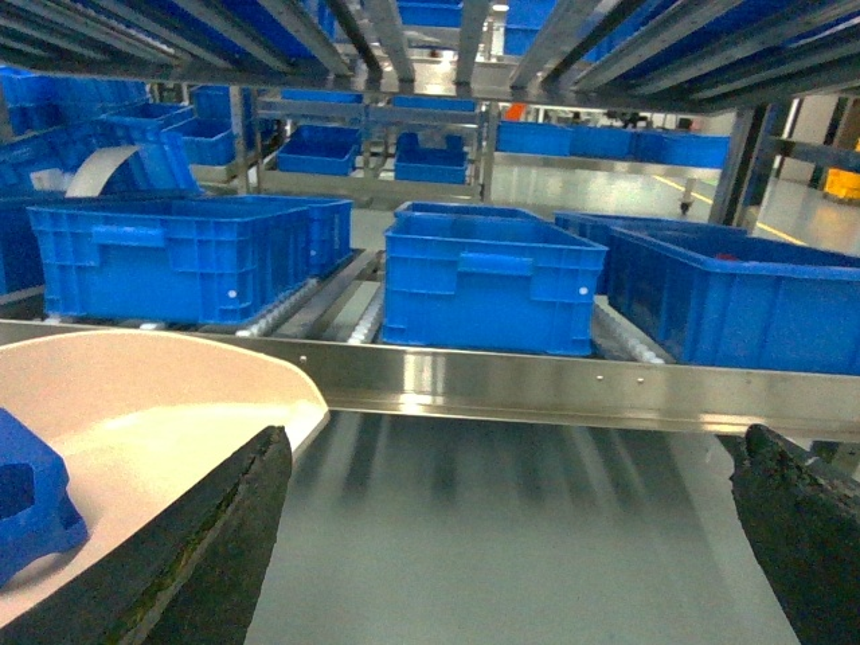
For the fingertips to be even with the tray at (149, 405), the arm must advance 0.20 metres.
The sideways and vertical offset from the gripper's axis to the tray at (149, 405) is 0.20 metres left and 0.14 metres down.
